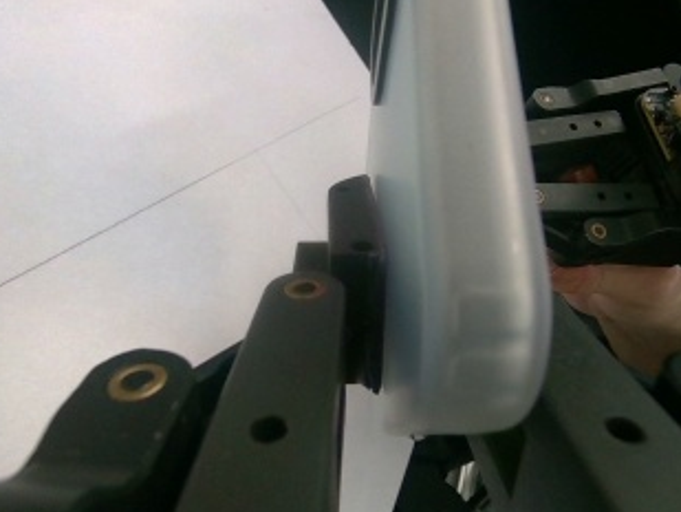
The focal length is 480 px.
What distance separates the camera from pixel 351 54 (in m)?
0.478

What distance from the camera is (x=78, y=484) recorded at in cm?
4.6

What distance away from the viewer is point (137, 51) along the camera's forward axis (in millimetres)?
262

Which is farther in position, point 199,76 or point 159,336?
point 199,76

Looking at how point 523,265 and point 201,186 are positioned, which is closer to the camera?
point 523,265

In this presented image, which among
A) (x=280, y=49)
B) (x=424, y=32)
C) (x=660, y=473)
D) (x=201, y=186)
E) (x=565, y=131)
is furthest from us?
(x=280, y=49)

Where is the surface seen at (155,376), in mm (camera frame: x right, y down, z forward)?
(-24, 16, 64)

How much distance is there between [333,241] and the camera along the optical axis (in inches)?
3.55

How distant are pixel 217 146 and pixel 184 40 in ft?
0.247

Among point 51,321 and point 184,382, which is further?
point 51,321

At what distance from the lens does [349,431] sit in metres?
0.260

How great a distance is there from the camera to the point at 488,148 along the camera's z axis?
0.061 meters

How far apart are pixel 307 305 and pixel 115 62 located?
0.228 m

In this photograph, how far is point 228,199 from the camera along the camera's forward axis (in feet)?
0.868

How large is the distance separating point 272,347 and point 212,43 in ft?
0.989

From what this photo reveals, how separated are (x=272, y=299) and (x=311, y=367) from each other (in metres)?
0.018

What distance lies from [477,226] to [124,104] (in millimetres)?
231

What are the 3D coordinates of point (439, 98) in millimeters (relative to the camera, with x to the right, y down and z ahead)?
(14, -22, 65)

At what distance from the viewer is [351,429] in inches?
10.28

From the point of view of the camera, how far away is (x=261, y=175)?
29.5cm

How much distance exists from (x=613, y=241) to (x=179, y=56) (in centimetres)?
25.4

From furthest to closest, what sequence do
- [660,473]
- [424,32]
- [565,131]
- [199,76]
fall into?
[199,76]
[565,131]
[424,32]
[660,473]

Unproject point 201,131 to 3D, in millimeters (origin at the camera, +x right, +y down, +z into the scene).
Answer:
(-78, -70, 272)
